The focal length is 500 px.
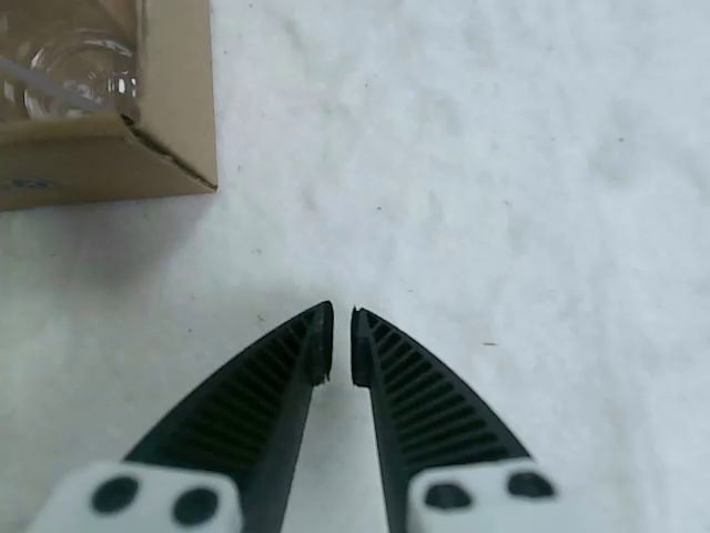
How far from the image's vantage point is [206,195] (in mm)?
174

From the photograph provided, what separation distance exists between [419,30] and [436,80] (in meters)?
0.02

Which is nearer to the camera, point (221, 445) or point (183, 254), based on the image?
point (221, 445)

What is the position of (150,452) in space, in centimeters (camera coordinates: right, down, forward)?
(-3.7, 3.2, 8.7)

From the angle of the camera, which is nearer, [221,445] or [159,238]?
[221,445]

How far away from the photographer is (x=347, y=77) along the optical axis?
18.1cm

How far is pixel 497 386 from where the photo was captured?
16.8 centimetres

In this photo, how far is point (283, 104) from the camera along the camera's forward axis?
0.18m

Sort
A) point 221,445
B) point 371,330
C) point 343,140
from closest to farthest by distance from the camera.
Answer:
point 221,445 → point 371,330 → point 343,140

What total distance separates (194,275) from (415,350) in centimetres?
8.8

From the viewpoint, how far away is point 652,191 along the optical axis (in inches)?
6.82

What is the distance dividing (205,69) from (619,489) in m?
0.19

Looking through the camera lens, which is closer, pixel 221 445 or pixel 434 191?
pixel 221 445

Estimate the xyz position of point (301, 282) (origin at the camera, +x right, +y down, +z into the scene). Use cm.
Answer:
(-2.1, 0.5, 17.1)

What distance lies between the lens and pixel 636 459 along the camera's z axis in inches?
6.43

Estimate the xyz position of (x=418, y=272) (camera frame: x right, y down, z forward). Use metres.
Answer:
(0.019, 0.002, 0.172)

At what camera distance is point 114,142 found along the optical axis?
11.2cm

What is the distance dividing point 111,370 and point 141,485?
4.13 inches

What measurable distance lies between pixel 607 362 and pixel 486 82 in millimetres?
105

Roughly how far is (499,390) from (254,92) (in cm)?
13.5

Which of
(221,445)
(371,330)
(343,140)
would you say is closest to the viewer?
(221,445)

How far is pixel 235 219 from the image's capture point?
0.569 ft

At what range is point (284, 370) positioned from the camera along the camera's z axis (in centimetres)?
11.4
